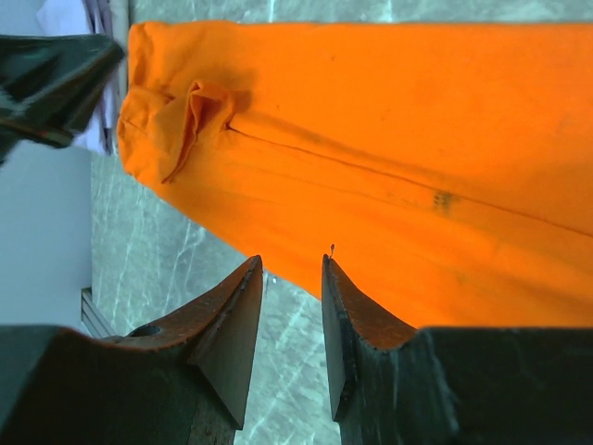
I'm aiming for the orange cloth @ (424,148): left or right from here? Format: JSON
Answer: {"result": "right"}
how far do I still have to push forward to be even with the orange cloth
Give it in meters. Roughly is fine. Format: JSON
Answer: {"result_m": 0.08}
